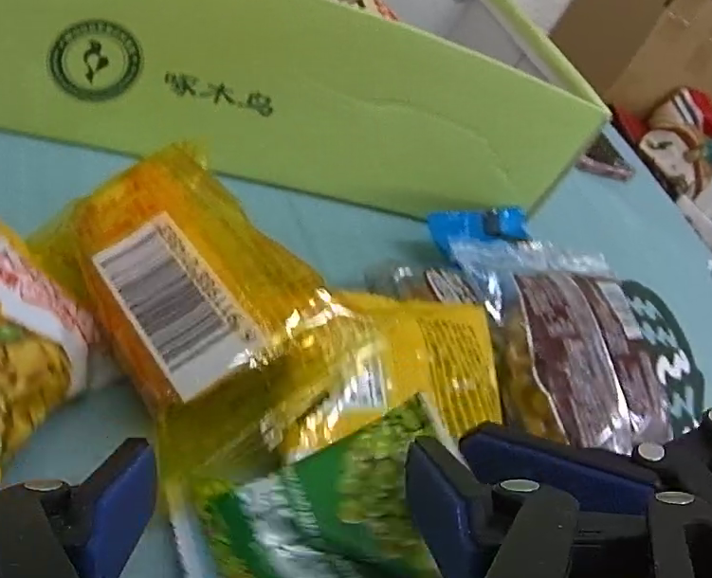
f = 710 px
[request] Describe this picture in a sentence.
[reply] A wrist or gripper camera looks down at a pile of shiny, colourful packets on a blue-green surface, in front of a light green box with Chinese characters on it.
[request] I want to know how far the point at x=589, y=350 is from the camera.
[reply] approximately 26.1 cm
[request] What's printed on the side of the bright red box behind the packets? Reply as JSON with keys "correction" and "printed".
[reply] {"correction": "the box behind the packets is light green, not red", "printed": "a round dark logo and the characters 啄木鸟"}
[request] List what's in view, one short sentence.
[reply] There are several snack-like plastic packets, a light green box, a cardboard box, a blue-green table surface and dark gripper fingers.
[request] What depth would a depth sensor at the camera report for the open lime-green box at x=276, y=75?
[reply] approximately 26.3 cm
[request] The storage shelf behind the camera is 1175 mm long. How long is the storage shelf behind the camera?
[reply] The storage shelf is 1175 mm long.
